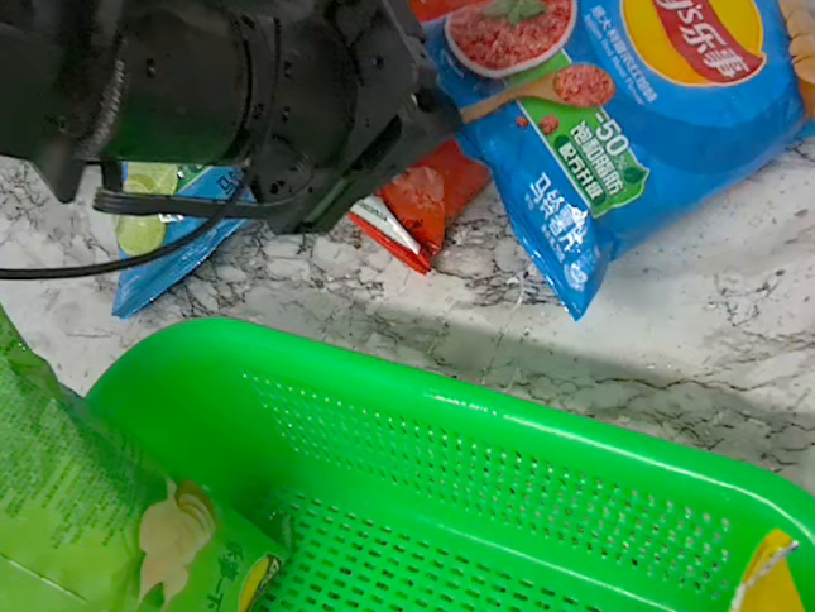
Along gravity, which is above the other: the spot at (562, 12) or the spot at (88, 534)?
spot at (88, 534)
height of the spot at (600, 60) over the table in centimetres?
8.8
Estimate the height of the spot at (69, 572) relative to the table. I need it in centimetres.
12.8
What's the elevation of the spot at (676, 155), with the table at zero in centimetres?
6.5
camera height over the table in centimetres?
40.0
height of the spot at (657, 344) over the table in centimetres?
0.0
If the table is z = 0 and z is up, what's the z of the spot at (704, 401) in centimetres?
0.0
